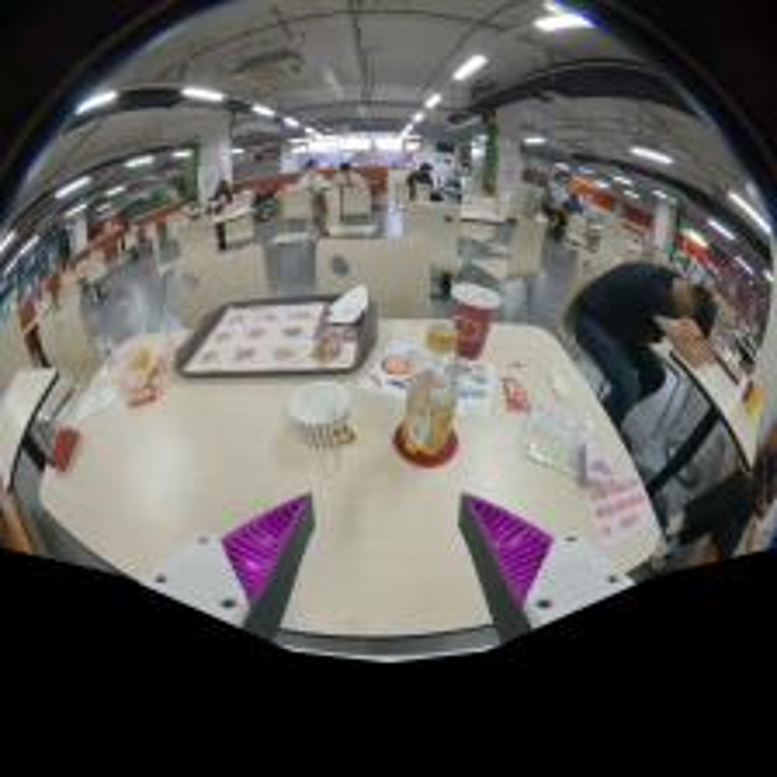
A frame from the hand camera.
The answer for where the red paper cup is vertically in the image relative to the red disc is up.
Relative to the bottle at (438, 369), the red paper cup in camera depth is farther.
